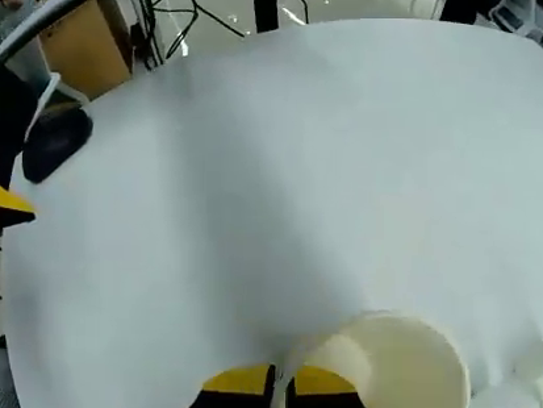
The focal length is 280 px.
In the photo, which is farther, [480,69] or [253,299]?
[480,69]

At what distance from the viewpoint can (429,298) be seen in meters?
0.148

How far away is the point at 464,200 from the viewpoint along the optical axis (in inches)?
6.98

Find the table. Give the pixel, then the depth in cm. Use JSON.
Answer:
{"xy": [289, 169], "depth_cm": 19.9}

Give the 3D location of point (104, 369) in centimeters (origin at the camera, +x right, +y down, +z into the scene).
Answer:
(-11.7, 11.1, 13.8)

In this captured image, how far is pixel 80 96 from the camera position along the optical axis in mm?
732

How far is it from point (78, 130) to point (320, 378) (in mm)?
304

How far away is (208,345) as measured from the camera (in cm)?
14.6

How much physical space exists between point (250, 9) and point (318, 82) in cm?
211.1

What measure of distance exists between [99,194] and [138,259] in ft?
0.264

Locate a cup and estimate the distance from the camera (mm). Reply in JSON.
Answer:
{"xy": [388, 373], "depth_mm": 105}

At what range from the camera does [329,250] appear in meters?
0.168

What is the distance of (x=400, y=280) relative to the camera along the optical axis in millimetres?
155

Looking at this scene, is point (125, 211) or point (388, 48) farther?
point (388, 48)

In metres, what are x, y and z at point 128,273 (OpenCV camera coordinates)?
(-0.102, 0.047, 0.170)

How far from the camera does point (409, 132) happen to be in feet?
0.690

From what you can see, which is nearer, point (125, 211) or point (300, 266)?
point (300, 266)

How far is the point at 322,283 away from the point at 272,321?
0.125ft

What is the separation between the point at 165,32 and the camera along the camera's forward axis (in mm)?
1549
